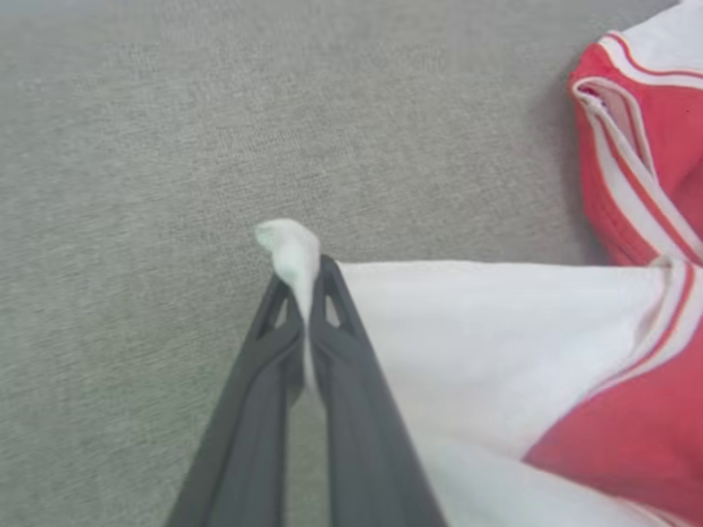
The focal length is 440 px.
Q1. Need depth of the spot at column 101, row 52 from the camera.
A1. 207 mm

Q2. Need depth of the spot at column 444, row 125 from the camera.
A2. 217 mm

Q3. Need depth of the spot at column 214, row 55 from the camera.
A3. 215 mm

